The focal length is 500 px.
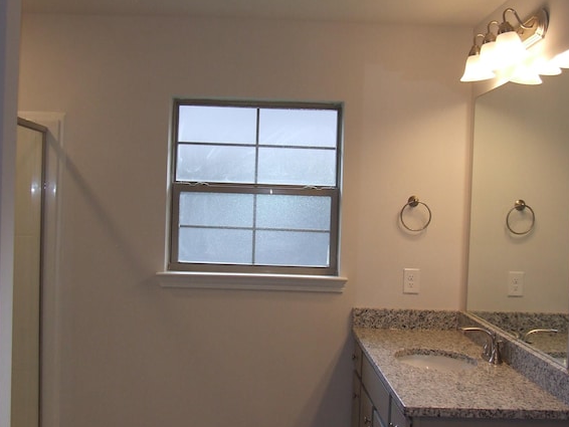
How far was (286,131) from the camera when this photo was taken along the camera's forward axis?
2.53 meters

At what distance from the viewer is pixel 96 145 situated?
95.9 inches

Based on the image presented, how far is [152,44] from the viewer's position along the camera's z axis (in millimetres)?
2431

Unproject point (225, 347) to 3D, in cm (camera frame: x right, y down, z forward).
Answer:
(-29, 66, 245)

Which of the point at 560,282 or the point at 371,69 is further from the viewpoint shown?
the point at 371,69

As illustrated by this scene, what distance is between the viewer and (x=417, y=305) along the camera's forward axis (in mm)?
2449

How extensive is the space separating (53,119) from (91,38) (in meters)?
0.43

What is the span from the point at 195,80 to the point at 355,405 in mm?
1725

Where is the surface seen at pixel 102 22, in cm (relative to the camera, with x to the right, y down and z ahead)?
(-87, -92, 242)

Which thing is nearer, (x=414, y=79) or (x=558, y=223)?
(x=558, y=223)

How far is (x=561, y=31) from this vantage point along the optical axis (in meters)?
1.68

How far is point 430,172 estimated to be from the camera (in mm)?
2423

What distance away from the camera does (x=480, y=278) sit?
7.43 feet

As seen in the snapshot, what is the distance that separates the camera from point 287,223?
8.30 feet

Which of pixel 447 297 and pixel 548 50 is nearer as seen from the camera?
pixel 548 50

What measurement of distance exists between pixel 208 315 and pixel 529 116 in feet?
5.41

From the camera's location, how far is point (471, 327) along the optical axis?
2.26 metres

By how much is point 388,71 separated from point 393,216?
2.29 ft

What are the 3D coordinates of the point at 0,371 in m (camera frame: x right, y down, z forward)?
(-0.82, 0.46, 1.44)

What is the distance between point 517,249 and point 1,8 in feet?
6.29

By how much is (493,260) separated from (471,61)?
835 millimetres
